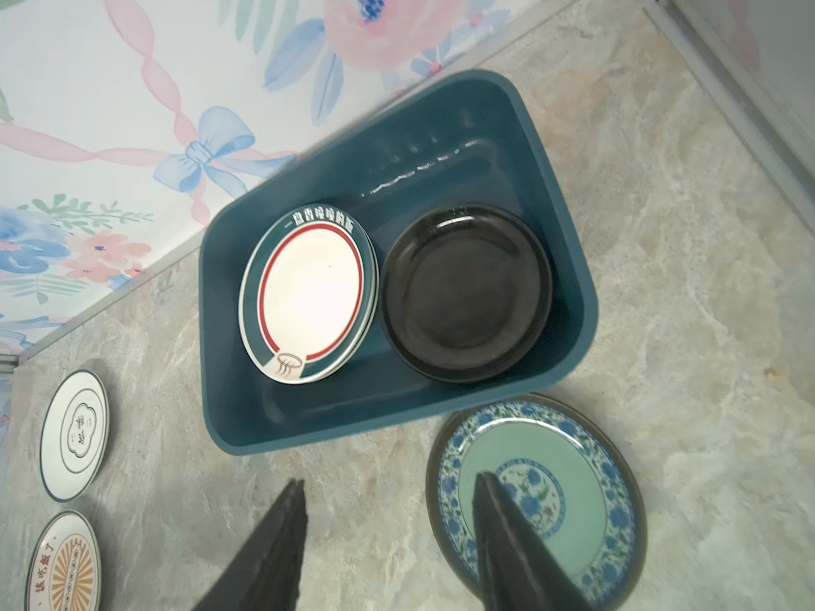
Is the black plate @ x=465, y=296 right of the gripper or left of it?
Right.
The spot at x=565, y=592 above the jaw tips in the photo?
No.
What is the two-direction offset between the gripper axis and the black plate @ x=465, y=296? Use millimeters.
The in-plane displacement from the gripper axis to the black plate @ x=465, y=296 amounts to 67 millimeters right and 41 millimeters down.
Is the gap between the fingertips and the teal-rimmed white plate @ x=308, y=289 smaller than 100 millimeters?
no
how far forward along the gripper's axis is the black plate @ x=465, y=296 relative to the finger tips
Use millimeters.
Estimated 215 millimeters.
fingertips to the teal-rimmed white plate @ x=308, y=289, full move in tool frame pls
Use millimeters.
Shift 89 millimeters left, 64 millimeters down and 277 millimeters forward.
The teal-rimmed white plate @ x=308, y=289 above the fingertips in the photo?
Yes.
